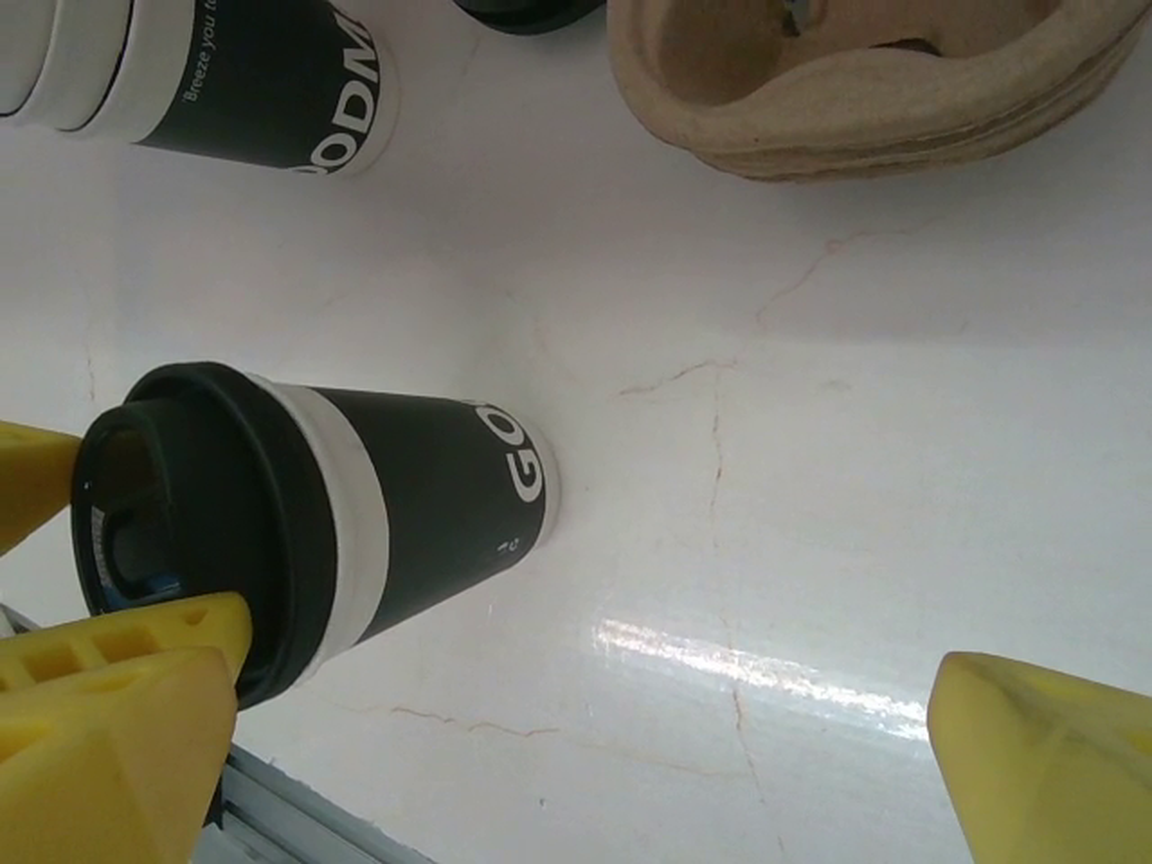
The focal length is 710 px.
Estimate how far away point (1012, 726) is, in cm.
7.8
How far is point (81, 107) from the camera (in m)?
0.21
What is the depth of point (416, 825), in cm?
32.1
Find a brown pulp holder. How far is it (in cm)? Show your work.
Pixel: (864, 81)
Edges: (620, 90), (1102, 90)
Apparent size = 1102 − 620 = 482 px
Physical size ≈ 9.4 cm
Depth = focal length × physical size / apparent size = 710 × 9.4 / 482 = 13.8 cm
